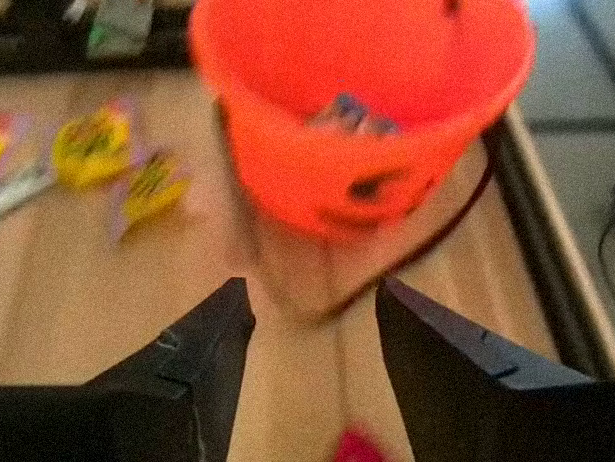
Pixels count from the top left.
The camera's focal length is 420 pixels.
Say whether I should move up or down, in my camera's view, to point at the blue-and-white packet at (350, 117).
Up
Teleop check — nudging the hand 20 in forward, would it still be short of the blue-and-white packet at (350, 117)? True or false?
False
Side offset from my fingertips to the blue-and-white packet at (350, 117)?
Right 1.5 in
